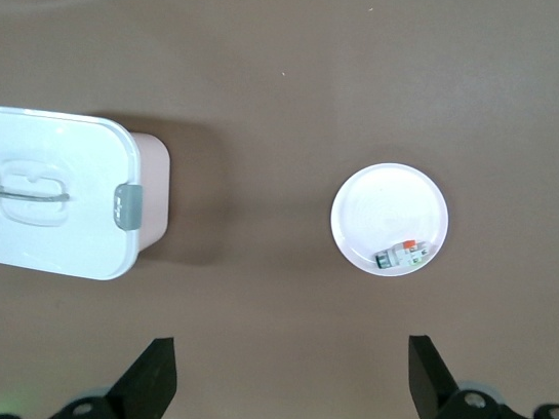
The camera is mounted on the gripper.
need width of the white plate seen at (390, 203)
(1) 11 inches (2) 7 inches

(2) 7 inches

